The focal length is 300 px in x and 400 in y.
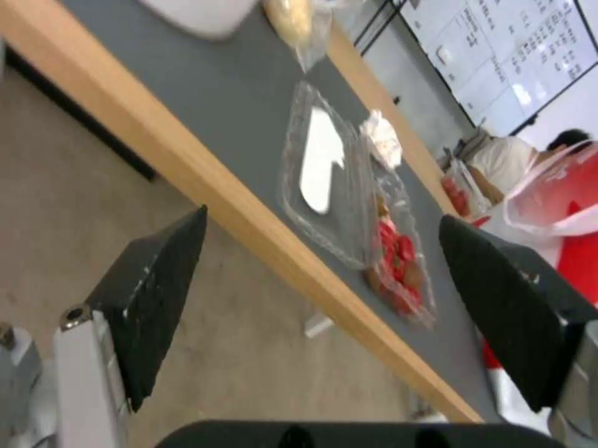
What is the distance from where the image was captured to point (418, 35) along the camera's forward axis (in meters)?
2.881

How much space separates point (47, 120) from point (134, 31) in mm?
990

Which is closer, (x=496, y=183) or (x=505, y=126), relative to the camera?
(x=496, y=183)

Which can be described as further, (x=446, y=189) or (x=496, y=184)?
(x=496, y=184)

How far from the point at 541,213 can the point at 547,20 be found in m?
3.191

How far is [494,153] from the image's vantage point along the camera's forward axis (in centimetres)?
211.8

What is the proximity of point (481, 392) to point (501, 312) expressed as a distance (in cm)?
40.5

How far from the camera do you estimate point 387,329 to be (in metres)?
0.313

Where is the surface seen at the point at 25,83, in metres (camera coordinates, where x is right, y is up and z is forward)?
(-0.861, 0.341, 0.954)

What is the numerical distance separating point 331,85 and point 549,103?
339.3 cm

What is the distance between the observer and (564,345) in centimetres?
6.9

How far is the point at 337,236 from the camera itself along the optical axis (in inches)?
12.15

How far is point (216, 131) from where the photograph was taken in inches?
9.86

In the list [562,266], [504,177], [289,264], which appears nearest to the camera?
[289,264]

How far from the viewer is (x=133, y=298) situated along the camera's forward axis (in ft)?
0.256

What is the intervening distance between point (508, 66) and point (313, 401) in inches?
120.61

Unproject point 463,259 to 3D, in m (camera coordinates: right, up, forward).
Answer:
(0.056, -0.008, 0.103)

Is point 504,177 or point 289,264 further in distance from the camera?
point 504,177

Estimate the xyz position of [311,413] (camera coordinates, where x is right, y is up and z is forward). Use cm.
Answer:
(5.4, -54.0, 116.3)

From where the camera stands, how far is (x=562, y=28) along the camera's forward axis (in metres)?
2.652

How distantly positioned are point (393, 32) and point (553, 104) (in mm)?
1593

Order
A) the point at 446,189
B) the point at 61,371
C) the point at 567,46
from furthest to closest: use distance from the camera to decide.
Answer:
the point at 567,46 → the point at 446,189 → the point at 61,371

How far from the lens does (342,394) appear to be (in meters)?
1.340
